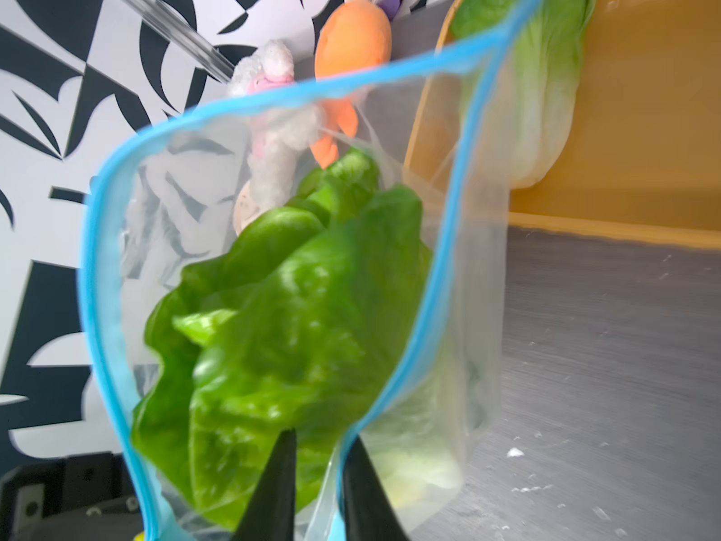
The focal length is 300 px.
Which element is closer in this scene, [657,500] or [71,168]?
[657,500]

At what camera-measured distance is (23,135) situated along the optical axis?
16.20 inches

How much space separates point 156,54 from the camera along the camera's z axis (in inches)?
21.70

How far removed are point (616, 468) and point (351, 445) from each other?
29.7cm

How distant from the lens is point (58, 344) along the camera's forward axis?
0.47 metres

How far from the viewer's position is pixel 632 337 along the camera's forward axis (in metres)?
0.28

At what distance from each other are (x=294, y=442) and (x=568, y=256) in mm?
316

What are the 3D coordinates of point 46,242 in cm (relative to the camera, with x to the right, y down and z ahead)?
(-52.2, -4.4, 44.6)

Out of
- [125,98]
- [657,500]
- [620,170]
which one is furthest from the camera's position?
[125,98]

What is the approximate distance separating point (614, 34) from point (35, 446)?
94.6 cm

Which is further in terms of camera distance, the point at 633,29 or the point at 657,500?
the point at 633,29

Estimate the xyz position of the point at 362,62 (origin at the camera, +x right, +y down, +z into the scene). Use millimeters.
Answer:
(-1, -247, 390)

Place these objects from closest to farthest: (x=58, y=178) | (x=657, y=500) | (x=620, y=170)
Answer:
(x=657, y=500) < (x=620, y=170) < (x=58, y=178)

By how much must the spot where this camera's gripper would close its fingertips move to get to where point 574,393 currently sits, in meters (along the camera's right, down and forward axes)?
(0.197, 0.050, 0.197)

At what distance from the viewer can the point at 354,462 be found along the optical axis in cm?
7.7

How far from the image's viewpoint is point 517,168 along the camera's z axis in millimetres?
289

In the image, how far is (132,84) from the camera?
523 mm

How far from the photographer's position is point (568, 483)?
0.28 metres

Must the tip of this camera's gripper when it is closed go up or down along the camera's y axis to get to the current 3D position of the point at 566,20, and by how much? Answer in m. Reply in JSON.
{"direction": "up", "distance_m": 0.235}

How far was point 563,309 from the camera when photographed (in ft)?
1.01

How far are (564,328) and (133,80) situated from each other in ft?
2.48

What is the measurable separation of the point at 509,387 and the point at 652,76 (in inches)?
11.19

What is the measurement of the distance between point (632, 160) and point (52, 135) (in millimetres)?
758

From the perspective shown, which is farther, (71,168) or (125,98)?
(125,98)

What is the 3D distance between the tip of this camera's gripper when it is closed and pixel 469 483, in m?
0.29

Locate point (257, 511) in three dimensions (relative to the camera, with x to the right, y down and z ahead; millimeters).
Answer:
(-22, 47, 62)

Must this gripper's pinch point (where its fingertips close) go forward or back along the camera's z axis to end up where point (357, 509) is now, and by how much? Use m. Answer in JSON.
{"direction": "back", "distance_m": 0.030}
